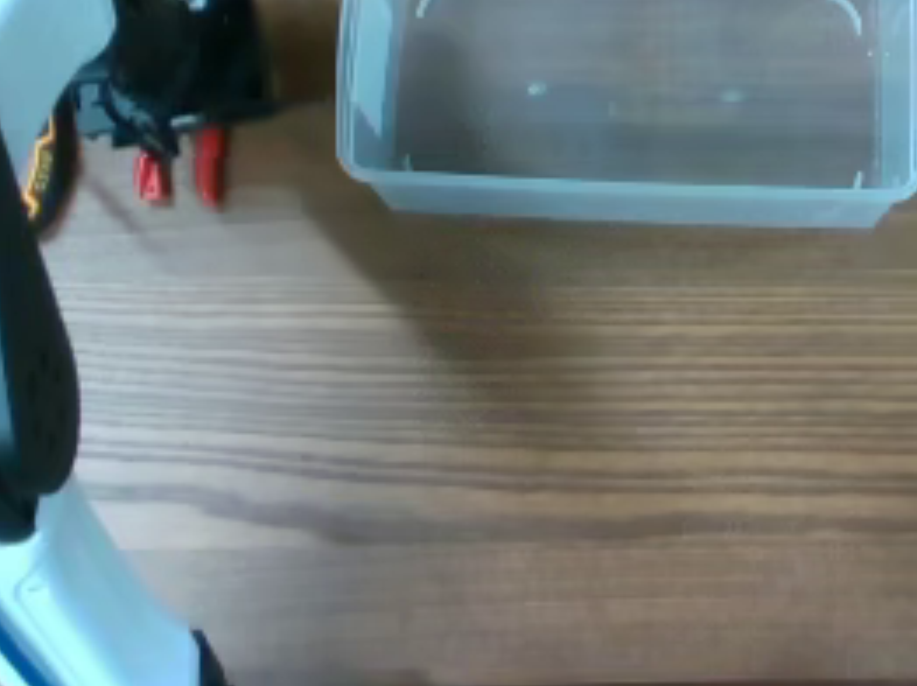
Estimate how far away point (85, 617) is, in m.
0.591
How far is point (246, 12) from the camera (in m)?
0.850
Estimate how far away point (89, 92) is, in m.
0.848
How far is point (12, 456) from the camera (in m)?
0.488
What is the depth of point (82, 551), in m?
0.593
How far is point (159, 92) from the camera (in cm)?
81.3
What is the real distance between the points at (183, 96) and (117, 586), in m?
0.286
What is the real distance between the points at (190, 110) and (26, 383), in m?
0.363
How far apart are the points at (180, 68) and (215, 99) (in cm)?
3.7
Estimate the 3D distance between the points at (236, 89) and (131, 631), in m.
0.304
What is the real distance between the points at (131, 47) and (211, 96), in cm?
8.7
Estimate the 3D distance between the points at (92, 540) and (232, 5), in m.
0.334
